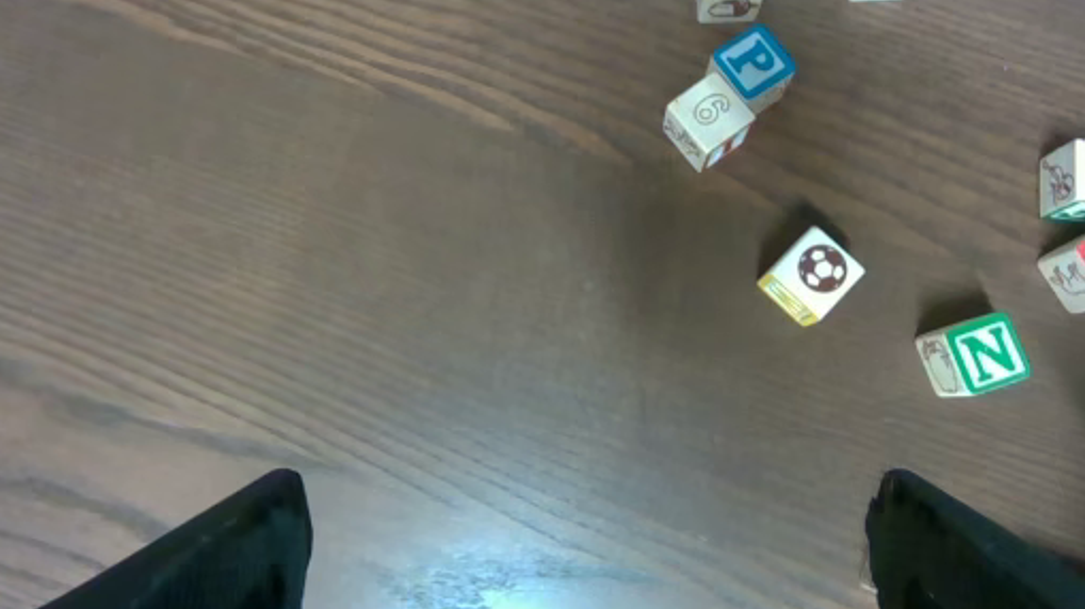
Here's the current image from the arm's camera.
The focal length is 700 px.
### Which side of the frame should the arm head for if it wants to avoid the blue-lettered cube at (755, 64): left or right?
Left

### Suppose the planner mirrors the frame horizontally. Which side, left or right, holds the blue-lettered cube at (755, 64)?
Left

